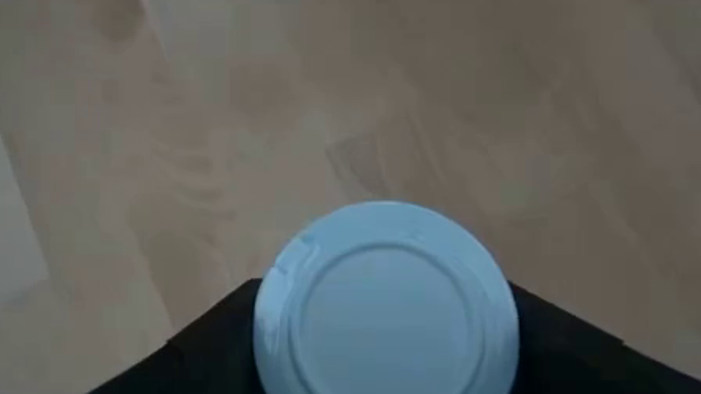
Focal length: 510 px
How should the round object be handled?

Grip it evenly on opposite sides and move it slowly so it doesn't slip.

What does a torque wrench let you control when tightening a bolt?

How much turning force is applied.

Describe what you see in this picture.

A round, pale object with a raised rim, like a lid seen from above, sits between black gripper fingers over a light wood-look surface.

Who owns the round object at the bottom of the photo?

Can't tell from the photo.

Straight-line distance, the white lid near <387, 335> to the spot at <240, 233>? No need to be exact.

13 cm

